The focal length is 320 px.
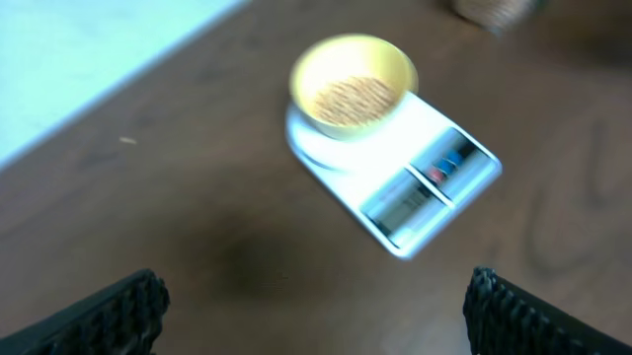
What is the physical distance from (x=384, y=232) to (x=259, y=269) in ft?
0.431

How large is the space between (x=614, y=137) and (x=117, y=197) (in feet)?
1.876

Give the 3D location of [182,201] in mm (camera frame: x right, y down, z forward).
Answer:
(-160, 28, 376)

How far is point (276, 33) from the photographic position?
0.494 meters

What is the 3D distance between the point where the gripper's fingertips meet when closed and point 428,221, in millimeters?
240

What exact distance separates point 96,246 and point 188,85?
246mm

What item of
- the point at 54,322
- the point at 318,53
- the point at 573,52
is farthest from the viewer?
the point at 573,52

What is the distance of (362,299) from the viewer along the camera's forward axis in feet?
0.983

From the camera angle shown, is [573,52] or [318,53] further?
[573,52]

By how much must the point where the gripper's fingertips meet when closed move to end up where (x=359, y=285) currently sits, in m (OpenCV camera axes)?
(0.040, 0.069, 0.210)

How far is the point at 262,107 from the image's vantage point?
427mm

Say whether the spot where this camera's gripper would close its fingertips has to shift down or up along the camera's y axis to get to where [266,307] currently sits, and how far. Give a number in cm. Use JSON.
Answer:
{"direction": "down", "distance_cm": 9.1}

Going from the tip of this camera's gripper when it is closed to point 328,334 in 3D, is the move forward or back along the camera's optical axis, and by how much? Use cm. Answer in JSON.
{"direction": "forward", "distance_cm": 19.4}

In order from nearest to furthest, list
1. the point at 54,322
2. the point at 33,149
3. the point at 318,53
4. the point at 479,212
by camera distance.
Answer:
the point at 54,322 < the point at 479,212 < the point at 318,53 < the point at 33,149

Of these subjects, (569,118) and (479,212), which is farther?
(569,118)

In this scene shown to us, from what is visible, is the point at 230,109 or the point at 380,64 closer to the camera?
the point at 380,64

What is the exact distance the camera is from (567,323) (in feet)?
0.207

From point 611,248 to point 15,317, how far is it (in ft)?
1.962

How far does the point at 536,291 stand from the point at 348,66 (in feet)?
0.952

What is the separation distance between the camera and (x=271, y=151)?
39.2cm

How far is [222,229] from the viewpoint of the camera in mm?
352

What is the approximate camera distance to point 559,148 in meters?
0.343

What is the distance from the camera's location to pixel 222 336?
30.1cm

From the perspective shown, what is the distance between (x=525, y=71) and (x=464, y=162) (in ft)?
0.562

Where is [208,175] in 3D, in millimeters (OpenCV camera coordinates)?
(-133, -3, 388)

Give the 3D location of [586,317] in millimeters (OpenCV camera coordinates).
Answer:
(227, 118, 269)

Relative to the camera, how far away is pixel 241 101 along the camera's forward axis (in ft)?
1.436
